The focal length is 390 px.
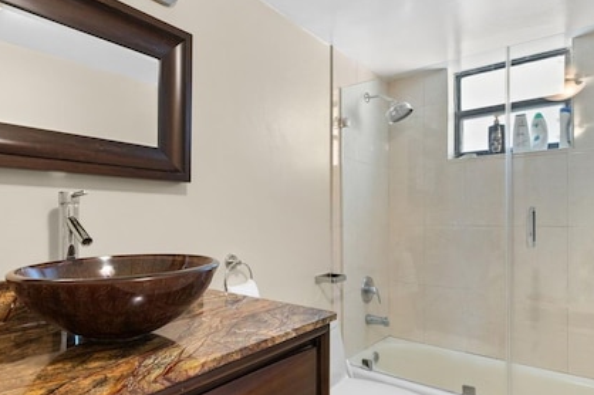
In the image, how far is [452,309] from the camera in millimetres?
2577

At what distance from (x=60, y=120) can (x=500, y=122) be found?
2439 mm

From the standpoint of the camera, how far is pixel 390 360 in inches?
98.4

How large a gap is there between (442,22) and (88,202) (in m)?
1.88

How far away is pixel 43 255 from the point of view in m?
0.92

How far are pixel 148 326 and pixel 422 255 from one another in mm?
2334

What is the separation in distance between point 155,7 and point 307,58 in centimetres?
93

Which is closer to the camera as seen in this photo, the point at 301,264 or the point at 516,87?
the point at 301,264

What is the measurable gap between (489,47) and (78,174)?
91.3 inches

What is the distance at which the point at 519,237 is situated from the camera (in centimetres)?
243

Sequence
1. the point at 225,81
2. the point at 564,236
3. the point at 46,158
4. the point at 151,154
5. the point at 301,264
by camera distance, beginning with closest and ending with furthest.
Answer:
the point at 46,158, the point at 151,154, the point at 225,81, the point at 301,264, the point at 564,236

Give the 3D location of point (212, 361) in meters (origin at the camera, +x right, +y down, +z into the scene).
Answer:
(-0.14, 0.27, 0.60)

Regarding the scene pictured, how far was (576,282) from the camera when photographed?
7.56 ft

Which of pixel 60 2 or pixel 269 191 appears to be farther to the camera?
pixel 269 191

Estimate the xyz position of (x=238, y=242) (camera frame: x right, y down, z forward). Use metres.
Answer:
(-0.24, 0.18, 1.51)

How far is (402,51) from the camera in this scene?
2.42m

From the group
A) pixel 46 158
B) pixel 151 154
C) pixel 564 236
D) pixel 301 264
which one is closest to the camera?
pixel 46 158

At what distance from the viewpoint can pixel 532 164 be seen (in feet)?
7.96

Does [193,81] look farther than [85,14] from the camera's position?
Yes

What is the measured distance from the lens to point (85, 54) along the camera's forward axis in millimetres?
1042

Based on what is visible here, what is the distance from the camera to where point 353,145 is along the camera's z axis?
7.91 ft

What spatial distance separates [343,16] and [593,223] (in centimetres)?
174

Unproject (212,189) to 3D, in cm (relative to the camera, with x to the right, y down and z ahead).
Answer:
(-32, -3, 141)
